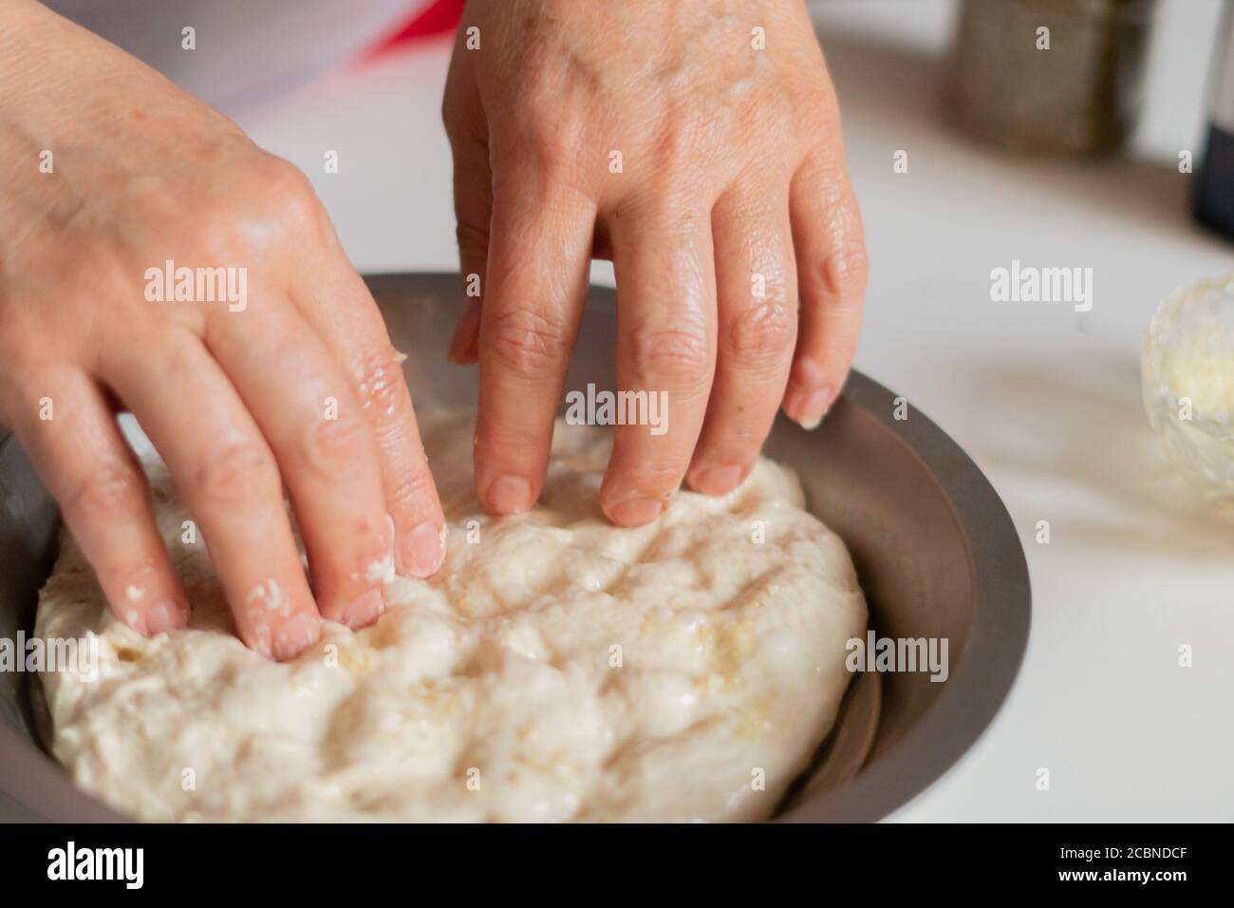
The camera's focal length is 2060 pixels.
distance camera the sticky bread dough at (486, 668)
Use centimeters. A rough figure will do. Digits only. 52
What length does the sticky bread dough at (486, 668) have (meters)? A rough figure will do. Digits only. 0.20
